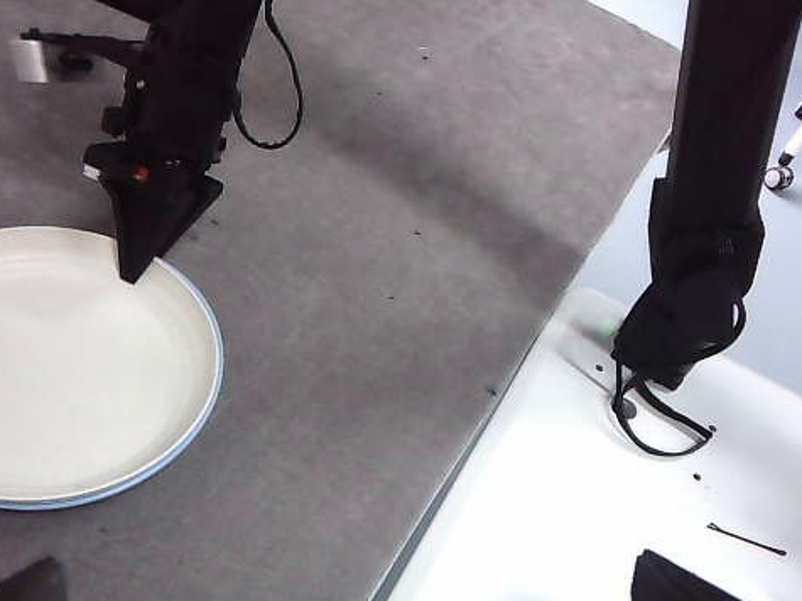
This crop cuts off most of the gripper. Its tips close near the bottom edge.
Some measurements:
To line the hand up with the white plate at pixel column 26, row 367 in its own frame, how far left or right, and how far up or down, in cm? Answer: Left 20.7 cm, then down 8.5 cm.
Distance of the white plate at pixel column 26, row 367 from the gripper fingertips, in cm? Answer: 42.0 cm.
